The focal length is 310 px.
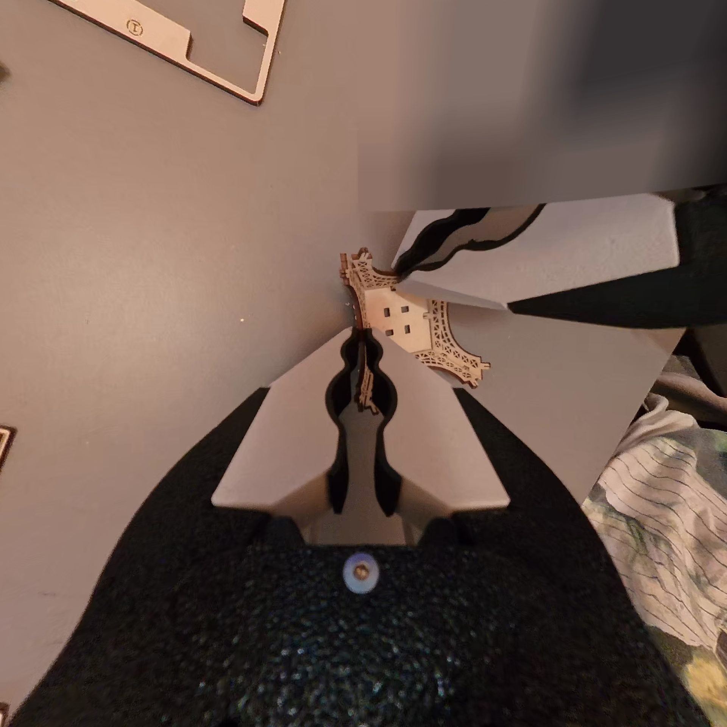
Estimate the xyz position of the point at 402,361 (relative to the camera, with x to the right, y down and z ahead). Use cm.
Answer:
(1.4, -0.1, 10.9)

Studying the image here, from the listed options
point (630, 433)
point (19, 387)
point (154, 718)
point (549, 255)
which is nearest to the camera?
point (154, 718)

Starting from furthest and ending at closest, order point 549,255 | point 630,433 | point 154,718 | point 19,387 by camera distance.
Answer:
point 630,433, point 19,387, point 549,255, point 154,718

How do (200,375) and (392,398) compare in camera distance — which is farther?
(200,375)

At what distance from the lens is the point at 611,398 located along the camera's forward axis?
0.240 metres

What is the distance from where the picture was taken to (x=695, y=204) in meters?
0.062

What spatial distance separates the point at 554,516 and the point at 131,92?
0.628 ft

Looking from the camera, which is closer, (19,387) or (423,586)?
(423,586)

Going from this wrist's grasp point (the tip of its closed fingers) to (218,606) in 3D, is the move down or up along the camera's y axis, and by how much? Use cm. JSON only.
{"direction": "down", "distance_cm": 5.1}

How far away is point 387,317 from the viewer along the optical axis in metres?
0.163

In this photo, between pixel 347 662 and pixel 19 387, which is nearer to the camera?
pixel 347 662

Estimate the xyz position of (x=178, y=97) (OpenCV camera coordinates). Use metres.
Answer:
(-0.073, -0.105, 0.120)

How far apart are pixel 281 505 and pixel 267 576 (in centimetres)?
1.5

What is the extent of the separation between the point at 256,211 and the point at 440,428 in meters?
0.122

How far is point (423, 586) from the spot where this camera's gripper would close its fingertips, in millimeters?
116

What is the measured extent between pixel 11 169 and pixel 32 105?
2.3cm

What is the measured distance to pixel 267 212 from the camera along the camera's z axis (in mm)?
137

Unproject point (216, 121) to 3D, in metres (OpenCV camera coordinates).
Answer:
(-0.061, -0.100, 0.126)

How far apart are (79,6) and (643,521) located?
1.438ft

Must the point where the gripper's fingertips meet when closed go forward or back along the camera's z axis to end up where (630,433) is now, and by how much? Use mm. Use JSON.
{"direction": "forward", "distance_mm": 126}

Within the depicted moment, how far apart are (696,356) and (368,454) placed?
0.329 metres

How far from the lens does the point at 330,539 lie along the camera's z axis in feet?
0.566

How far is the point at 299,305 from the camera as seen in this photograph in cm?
14.8

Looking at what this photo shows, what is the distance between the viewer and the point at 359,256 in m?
0.125

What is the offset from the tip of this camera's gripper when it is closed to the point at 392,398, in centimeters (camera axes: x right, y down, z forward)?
(0.9, 2.5, -5.7)

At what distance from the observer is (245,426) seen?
0.083 m

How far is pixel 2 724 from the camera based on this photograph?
0.419ft
